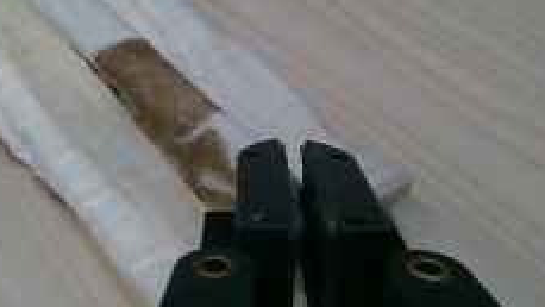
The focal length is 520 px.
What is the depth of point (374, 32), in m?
0.194
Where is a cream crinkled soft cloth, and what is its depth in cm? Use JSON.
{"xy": [77, 60], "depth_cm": 18.3}
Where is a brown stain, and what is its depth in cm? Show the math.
Location: (172, 108)
Edges: (153, 140), (205, 98)
Apparent span = sqrt((205 - 153)^2 + (140 - 98)^2) = 67 px
Actual span: about 1.9 cm
Depth = focal length * actual span / apparent span = 520 * 1.9 / 67 = 14.7 cm
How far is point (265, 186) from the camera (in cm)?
8.4
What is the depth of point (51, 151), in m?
0.162
